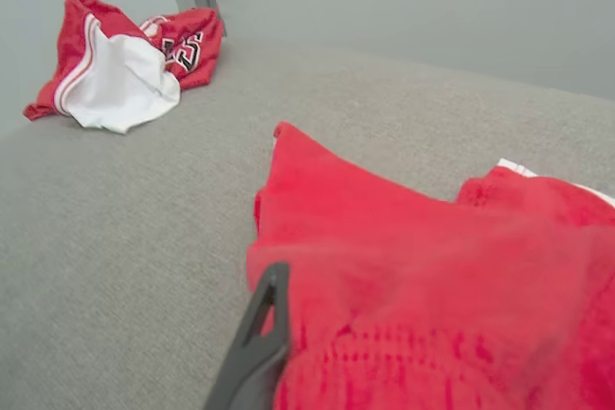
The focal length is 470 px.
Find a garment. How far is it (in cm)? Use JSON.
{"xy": [127, 65], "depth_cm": 47.6}
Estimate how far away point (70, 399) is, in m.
0.264
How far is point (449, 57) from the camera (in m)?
0.812
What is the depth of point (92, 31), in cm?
45.7
